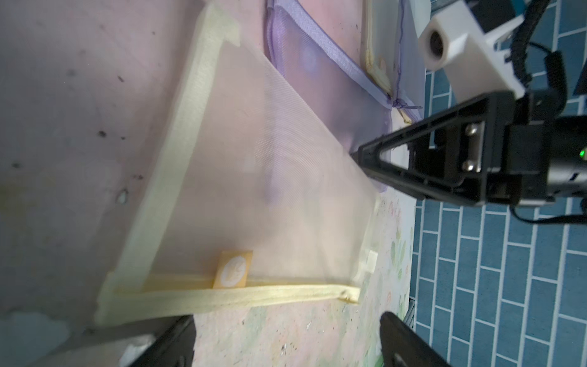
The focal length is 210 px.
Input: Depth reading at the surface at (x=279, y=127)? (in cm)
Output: 12.8
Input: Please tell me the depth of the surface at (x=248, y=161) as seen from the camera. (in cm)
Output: 11.1
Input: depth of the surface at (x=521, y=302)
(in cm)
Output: 47.6
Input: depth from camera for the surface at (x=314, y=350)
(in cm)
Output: 17.9
